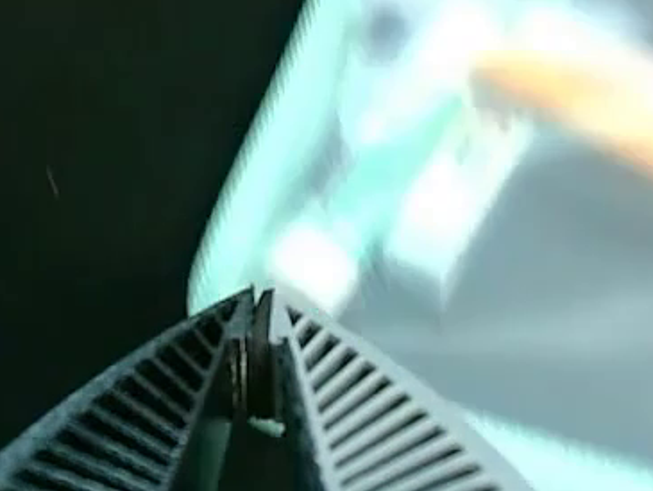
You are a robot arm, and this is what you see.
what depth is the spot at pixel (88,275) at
The depth is 215mm.
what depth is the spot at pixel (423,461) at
The depth is 96mm.
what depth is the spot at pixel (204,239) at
The depth is 212mm.
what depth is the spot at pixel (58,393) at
The depth is 203mm.
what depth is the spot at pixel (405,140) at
The depth is 214mm.
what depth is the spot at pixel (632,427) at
The depth is 173mm.
